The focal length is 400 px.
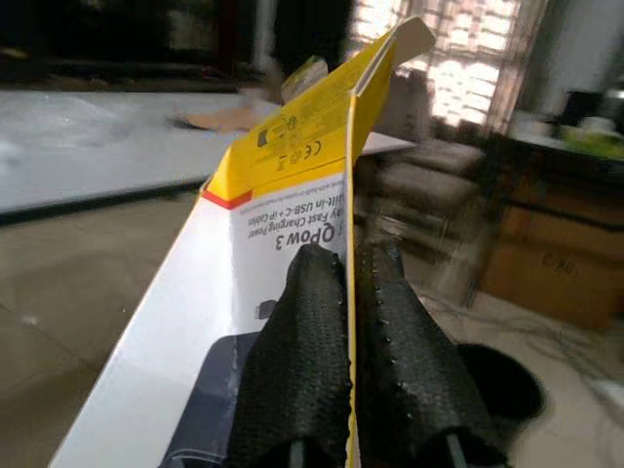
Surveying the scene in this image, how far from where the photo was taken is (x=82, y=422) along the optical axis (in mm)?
96

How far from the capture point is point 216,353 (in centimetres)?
12.2

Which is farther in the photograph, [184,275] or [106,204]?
[106,204]

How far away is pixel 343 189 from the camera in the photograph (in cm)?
11.9

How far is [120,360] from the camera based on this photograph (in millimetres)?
108

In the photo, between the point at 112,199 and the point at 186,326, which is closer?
the point at 186,326

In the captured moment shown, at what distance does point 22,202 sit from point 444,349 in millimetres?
517

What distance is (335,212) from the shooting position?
118 mm

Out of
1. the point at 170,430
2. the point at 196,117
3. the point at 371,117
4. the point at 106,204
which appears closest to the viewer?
the point at 170,430

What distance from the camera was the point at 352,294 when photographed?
2.93 inches

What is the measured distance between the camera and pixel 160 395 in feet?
0.359

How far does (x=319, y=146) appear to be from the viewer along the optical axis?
0.446 ft

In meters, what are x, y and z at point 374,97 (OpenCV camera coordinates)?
(0.021, -0.043, 0.130)

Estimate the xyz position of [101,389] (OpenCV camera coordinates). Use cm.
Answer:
(-5.4, 4.2, 10.2)

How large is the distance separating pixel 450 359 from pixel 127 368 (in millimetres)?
88

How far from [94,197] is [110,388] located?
431 millimetres

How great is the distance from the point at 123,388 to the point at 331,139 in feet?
0.316
